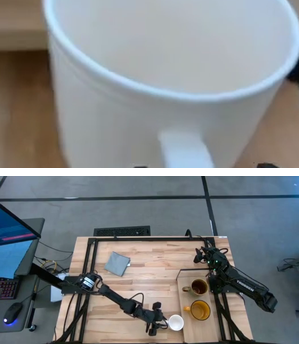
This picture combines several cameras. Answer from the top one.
Let me know the depth of the spot at (242,22).
(A) 8.6 centimetres
(B) 14.4 centimetres
B
Let me know the depth of the spot at (37,92).
(A) 4.9 centimetres
(B) 43.7 centimetres
(C) 10.2 centimetres
(D) 21.1 centimetres
D
Let me know the depth of the spot at (164,17).
(A) 15.6 centimetres
(B) 34.0 centimetres
A
Let me know the depth of the spot at (121,88).
(A) 10.1 centimetres
(B) 16.3 centimetres
(C) 26.3 centimetres
A
Let me know the depth of the spot at (221,0).
(A) 10.4 centimetres
(B) 14.7 centimetres
(C) 20.7 centimetres
(D) 29.1 centimetres
B
